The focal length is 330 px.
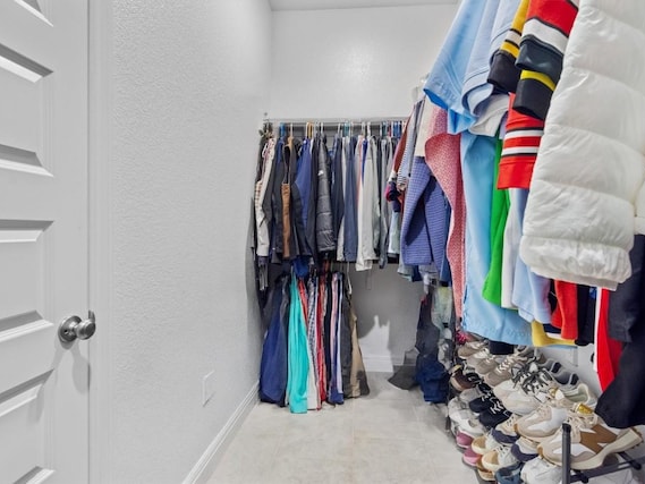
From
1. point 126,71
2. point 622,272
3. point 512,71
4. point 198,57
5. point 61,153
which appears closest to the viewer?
point 622,272

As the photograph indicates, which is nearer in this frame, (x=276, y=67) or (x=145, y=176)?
(x=145, y=176)

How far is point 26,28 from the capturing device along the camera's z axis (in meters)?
0.65

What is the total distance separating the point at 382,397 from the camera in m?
2.16

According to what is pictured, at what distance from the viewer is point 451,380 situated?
183 cm

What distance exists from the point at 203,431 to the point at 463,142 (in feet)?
4.79

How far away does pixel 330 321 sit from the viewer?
219cm

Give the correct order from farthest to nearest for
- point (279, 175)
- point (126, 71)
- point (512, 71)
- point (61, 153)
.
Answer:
1. point (279, 175)
2. point (126, 71)
3. point (61, 153)
4. point (512, 71)

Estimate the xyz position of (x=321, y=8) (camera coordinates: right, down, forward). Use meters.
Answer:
(-0.01, -1.77, 2.54)

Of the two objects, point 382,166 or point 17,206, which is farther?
point 382,166

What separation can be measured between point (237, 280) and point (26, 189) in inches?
46.7

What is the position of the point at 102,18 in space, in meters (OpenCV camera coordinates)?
(-0.55, -0.55, 0.84)

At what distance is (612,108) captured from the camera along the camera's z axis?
480 millimetres

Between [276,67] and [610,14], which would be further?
[276,67]

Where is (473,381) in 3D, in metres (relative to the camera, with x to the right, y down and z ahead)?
(0.78, 0.72, 1.72)

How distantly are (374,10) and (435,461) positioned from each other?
116 inches

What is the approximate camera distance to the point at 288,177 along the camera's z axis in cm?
205

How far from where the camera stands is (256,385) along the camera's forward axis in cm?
207

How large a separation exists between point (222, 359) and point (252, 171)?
41.9 inches

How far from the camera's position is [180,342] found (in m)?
1.22

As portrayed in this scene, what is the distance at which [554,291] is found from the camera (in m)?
0.69

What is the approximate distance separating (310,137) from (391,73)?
0.90 m

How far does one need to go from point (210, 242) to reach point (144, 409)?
676 mm
